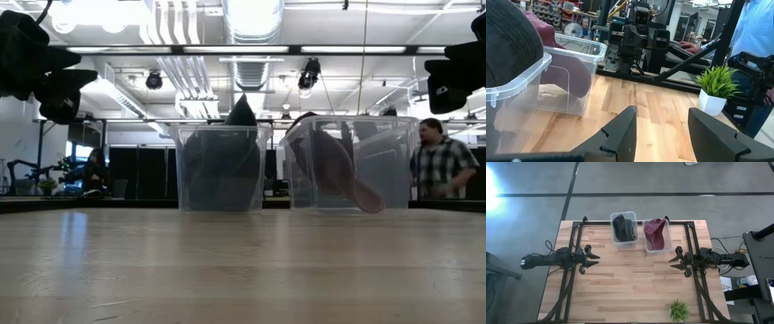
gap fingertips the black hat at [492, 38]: 233 mm
